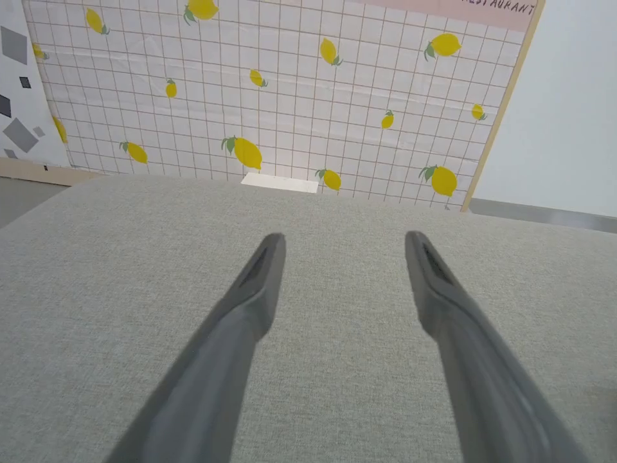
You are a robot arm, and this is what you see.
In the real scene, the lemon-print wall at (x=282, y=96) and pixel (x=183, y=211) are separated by 565 mm, point to point.
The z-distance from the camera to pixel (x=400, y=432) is 184 mm.
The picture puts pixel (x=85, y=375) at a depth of 204 mm.
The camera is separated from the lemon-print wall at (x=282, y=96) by 817 mm.
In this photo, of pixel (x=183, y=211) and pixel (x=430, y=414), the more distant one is pixel (x=183, y=211).
